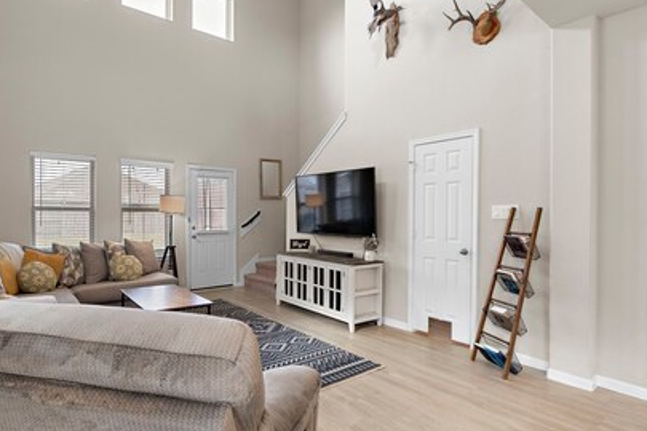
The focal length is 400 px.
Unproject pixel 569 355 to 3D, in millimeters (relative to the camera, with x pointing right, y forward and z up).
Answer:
(1723, 3106, -1002)

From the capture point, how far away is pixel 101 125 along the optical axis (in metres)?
5.20

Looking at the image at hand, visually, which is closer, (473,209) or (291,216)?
(473,209)

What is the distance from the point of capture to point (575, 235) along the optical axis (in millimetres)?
3107

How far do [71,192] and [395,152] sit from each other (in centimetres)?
420

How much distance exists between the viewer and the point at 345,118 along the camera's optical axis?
490 centimetres

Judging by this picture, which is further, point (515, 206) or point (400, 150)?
point (400, 150)

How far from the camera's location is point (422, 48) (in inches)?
164

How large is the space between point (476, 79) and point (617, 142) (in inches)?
47.4

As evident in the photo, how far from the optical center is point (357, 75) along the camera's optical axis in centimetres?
482

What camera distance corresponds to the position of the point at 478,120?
372cm

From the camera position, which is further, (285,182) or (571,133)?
(285,182)

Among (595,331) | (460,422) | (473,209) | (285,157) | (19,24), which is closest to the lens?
(460,422)

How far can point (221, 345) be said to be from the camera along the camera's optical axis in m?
0.77

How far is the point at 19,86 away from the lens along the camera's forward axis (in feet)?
14.9

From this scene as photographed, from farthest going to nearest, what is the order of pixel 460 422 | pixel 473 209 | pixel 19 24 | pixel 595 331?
pixel 19 24 → pixel 473 209 → pixel 595 331 → pixel 460 422

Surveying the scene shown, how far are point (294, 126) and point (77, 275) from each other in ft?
15.3

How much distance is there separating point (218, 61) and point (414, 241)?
4.49 m

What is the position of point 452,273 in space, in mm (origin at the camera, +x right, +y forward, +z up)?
(1159, 3890, -543)

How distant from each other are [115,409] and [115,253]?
442cm

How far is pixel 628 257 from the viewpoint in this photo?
2.98 metres

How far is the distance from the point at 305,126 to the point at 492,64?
4.30 meters

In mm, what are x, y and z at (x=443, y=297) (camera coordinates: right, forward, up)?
(1094, 3961, -782)
